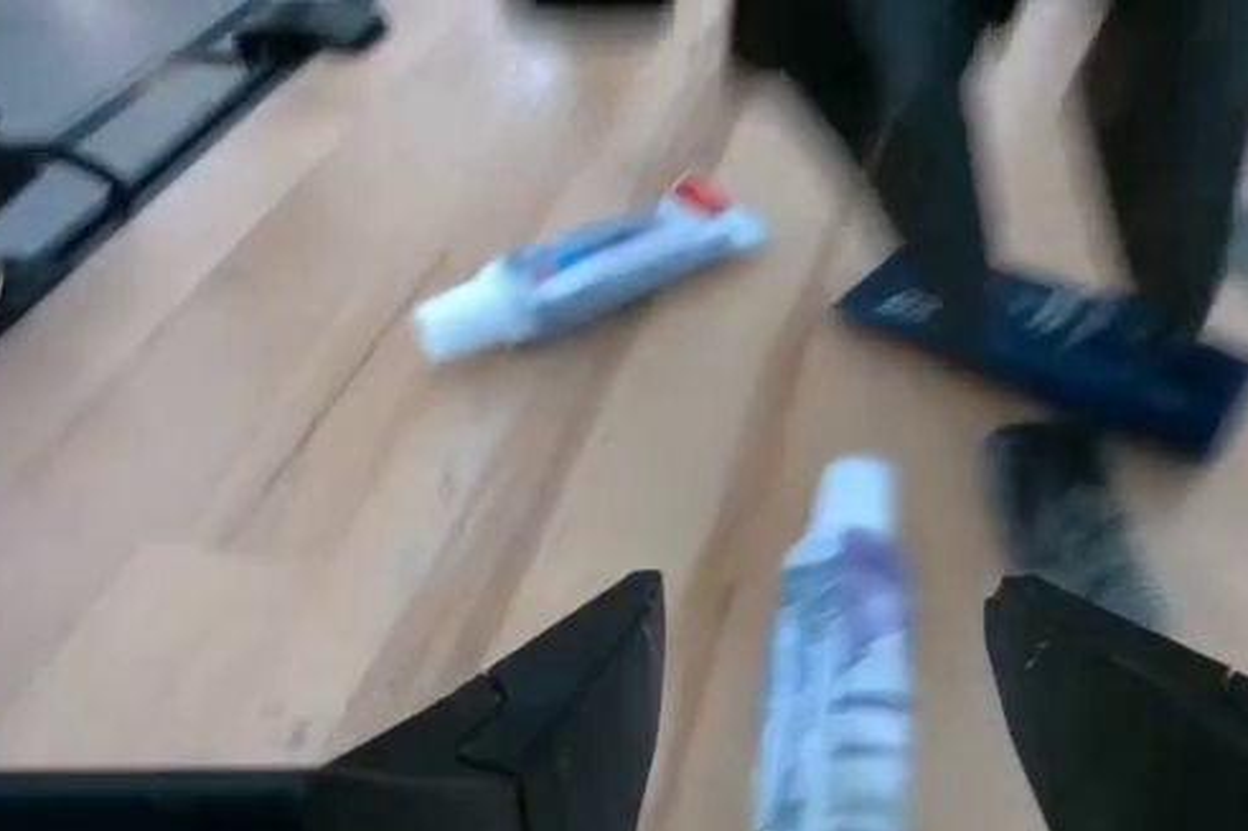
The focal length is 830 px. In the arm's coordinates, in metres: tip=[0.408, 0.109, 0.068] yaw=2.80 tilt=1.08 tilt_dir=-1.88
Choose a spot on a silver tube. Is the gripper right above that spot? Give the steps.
Silver tube: at (829, 664)
Where the gripper would land: (818, 731)
Offset right in the image ≈ 0.002 m
Offset up in the image ≈ 0.011 m
Image right, in the arm's axes = (cos(yaw), sin(yaw)) = (cos(2.80), sin(2.80)) = (-0.942, 0.335)
Image up, in the arm's axes = (-sin(yaw), cos(yaw)) = (-0.335, -0.942)
Move = offset right × image right + offset up × image up = 0.002 × (-0.942, 0.335) + 0.011 × (-0.335, -0.942) = (-0.006, -0.010) m
Target = tip + move = (0.408, 0.109) + (-0.006, -0.010) = (0.402, 0.099) m
Length of the move = √((-0.006)² + (-0.010)²) = 0.012 m
Lined up (within 0.02 m)? 0.012 < 0.02, so yes
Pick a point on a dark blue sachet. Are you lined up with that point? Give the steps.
Dark blue sachet: at (1045, 344)
Where the gripper would land: (818, 731)
Offset right in the image ≈ 0.059 m
Offset up in the image ≈ 0.095 m
Image right, in the arm's axes = (cos(yaw), sin(yaw)) = (cos(2.80), sin(2.80)) = (-0.942, 0.335)
Image up, in the arm's axes = (-sin(yaw), cos(yaw)) = (-0.335, -0.942)
Move = offset right × image right + offset up × image up = 0.059 × (-0.942, 0.335) + 0.095 × (-0.335, -0.942) = (-0.087, -0.070) m
Target = tip + move = (0.408, 0.109) + (-0.087, -0.070) = (0.321, 0.039) m
Length of the move = √((-0.087)² + (-0.070)²) = 0.112 m
Lined up (within 0.02 m)? 0.112 ≥ 0.02, so no
